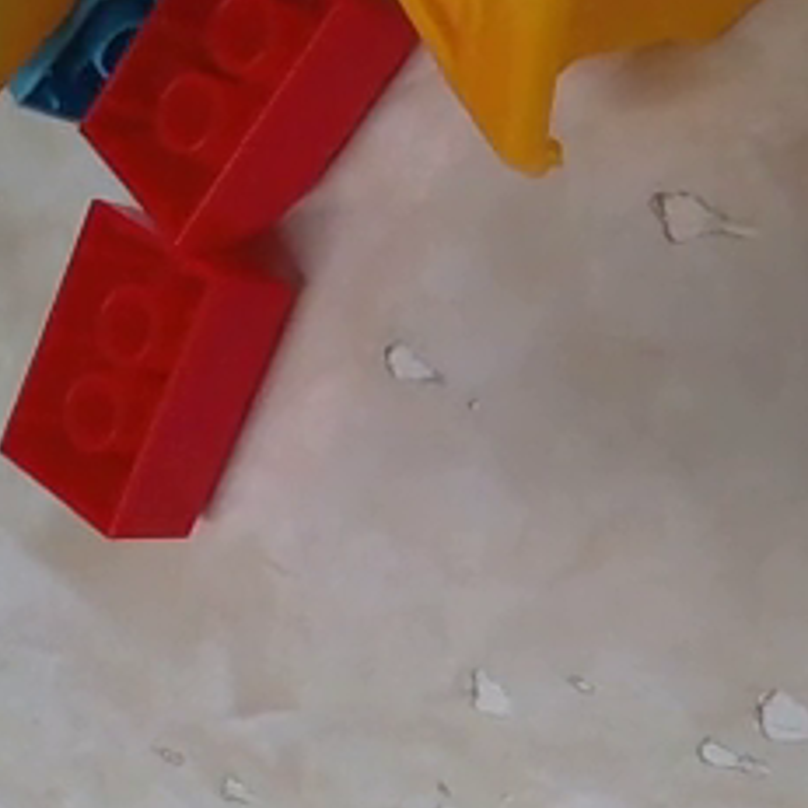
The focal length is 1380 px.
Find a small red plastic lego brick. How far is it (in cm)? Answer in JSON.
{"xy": [155, 355], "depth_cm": 22.3}
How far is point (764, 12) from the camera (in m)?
0.19
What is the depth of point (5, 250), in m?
0.27
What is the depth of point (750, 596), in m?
0.19
